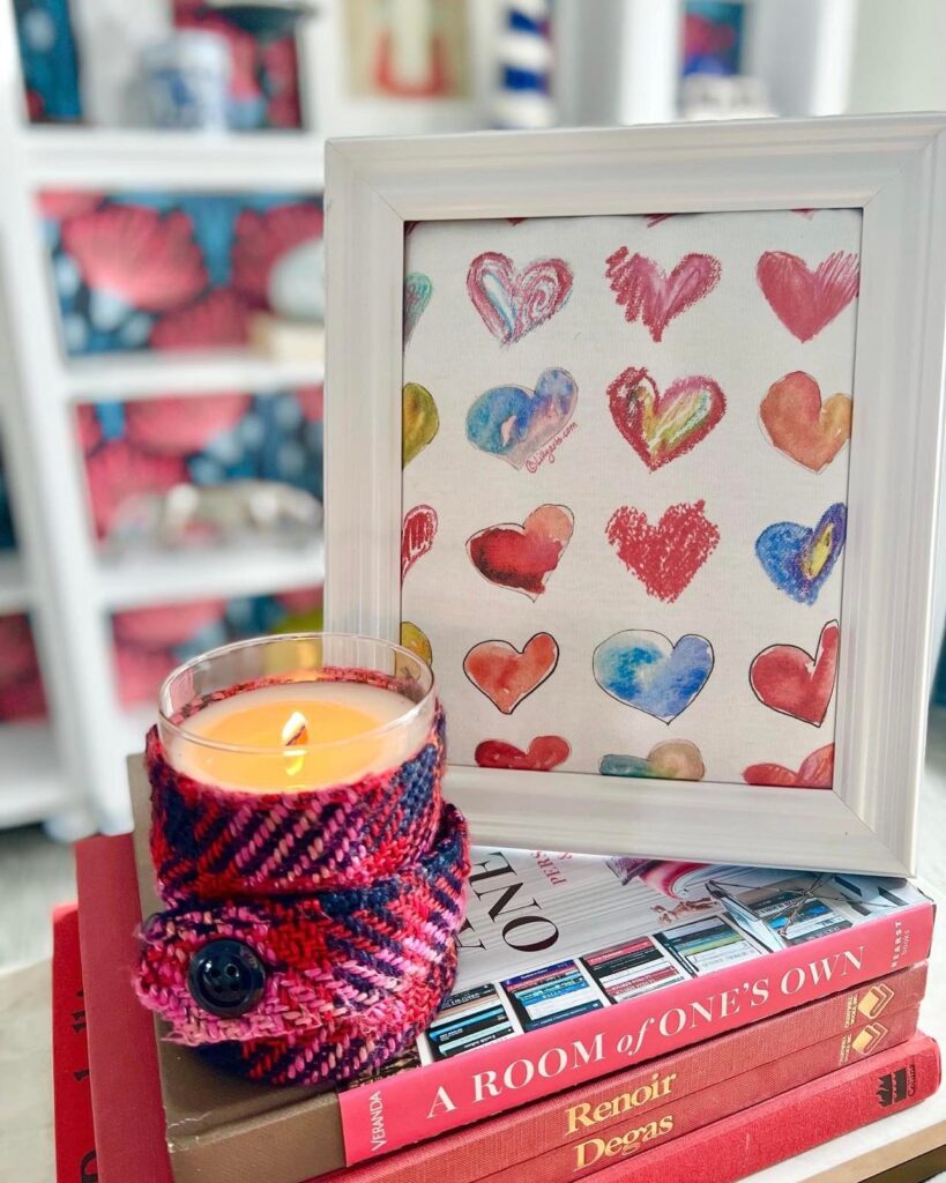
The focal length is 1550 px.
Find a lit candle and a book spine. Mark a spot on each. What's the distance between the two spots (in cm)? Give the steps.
Lit candle: at (296, 712), depth ≈ 54.0 cm
Book spine: at (623, 1035), depth ≈ 52.7 cm
Difference across the image ≈ 15.7 cm
Depth difference = 54.0 - 52.7 = 1.3 cm
Distance = √(difference across the image² + depth difference²) = √(15.7² + 1.3²) = 15.8 cm
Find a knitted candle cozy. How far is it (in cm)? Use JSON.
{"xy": [303, 920], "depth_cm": 48.2}
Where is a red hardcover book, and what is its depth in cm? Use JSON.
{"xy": [632, 1018], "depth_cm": 52.7}
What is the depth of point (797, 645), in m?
0.578
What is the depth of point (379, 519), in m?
0.598
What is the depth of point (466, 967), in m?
0.547
